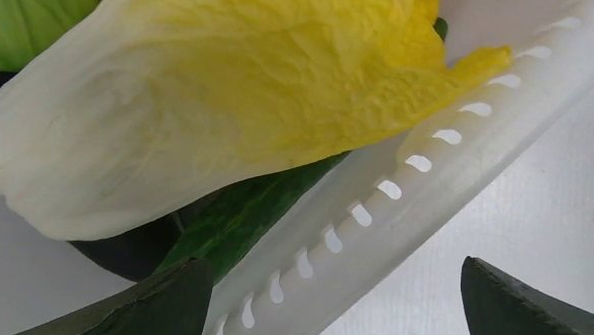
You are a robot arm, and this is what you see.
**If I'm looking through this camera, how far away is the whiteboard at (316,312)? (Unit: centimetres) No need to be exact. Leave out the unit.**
Not in view

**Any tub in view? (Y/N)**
Y

